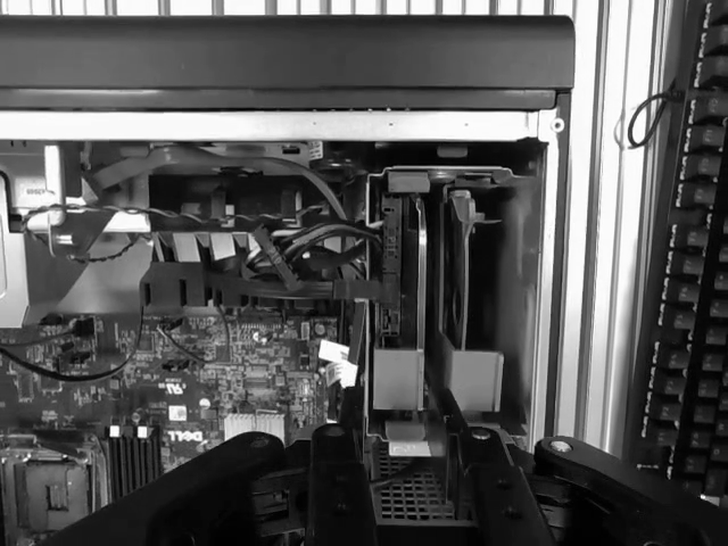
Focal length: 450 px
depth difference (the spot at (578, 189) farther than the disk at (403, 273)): 143mm
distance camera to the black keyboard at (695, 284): 307mm
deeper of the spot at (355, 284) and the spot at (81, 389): the spot at (81, 389)
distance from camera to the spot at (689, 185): 307mm
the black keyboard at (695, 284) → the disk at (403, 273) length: 241mm
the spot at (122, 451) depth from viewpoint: 338mm
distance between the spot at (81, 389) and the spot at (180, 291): 161mm
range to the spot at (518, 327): 204mm
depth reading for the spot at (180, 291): 253mm
